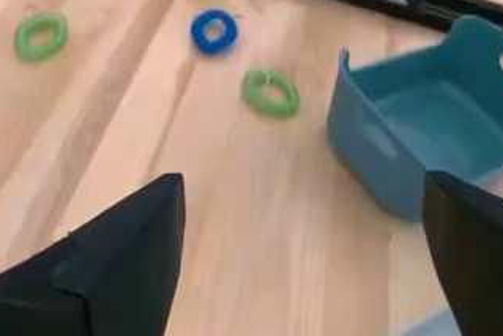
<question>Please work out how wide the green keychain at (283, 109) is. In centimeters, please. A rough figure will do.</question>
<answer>Maybe 5 centimeters.</answer>
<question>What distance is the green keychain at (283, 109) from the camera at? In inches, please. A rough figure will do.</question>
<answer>About 18 inches.</answer>
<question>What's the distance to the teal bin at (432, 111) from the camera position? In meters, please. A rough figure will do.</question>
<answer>0.49 meters or so.</answer>
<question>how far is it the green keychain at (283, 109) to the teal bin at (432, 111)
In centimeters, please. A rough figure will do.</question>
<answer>It's about 15 centimeters.</answer>
